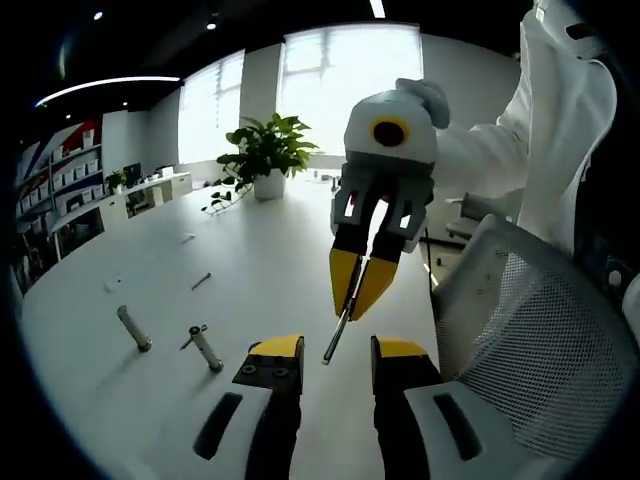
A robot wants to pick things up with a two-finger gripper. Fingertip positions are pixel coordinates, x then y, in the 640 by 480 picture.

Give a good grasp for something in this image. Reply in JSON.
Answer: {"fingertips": [[187, 351], [220, 350]]}

